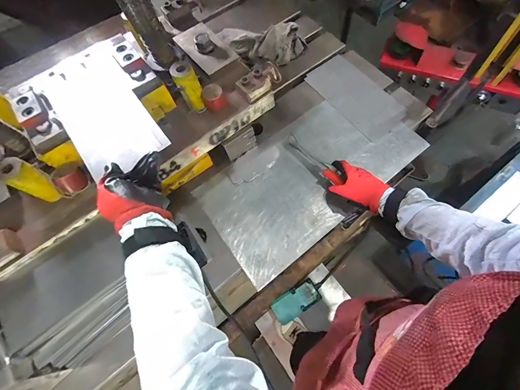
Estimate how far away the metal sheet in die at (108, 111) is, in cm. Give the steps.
Endpoints: (70, 68), (130, 169)
True size: about 19.9 cm
Size in the image = sqrt((130 - 70)^2 + (169 - 68)^2) = 117 px
Focal length: about 290 px
Distance from the camera = focal length * true size / size in the image = 290 * 19.9 / 117 = 49.3 cm
